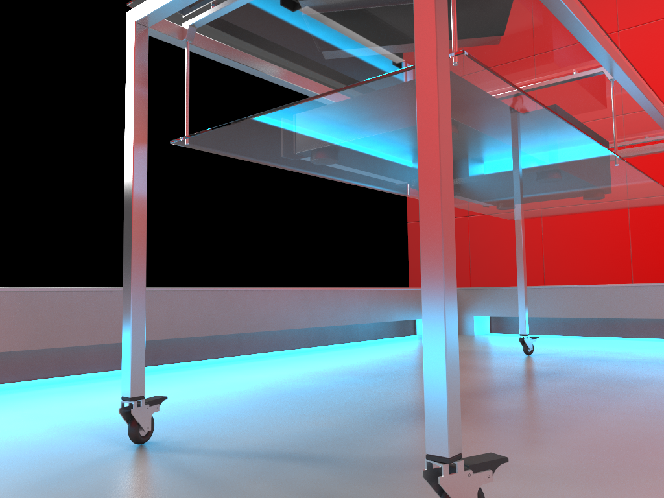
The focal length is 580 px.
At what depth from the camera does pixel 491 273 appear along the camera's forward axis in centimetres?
383

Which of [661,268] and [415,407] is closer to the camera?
[415,407]

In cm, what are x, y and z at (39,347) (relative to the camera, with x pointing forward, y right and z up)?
(143, -73, -24)

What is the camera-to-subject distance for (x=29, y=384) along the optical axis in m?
1.51

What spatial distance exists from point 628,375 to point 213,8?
135 cm

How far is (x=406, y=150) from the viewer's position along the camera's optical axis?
3.34 feet

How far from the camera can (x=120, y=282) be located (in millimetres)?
2469

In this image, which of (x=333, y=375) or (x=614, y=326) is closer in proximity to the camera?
(x=333, y=375)

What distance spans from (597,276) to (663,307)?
945 millimetres

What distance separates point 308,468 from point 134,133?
0.55 metres

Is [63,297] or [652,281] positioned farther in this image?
[652,281]

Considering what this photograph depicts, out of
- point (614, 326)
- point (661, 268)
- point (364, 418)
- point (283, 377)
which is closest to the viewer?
point (364, 418)

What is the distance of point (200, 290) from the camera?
71.2 inches

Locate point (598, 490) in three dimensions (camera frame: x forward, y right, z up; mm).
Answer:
(644, 298, -270)

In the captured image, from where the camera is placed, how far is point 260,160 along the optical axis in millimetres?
1073

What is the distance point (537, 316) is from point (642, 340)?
462 millimetres

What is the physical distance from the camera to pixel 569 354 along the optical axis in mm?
2049

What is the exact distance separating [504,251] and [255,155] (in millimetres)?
3027

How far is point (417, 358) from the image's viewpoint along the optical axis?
1978mm

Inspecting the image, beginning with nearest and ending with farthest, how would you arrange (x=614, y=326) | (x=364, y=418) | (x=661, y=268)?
(x=364, y=418) → (x=614, y=326) → (x=661, y=268)

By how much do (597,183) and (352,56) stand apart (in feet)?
2.18

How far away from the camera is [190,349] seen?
2.01 metres

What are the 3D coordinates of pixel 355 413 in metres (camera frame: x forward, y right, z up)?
(1.08, 0.04, -0.31)
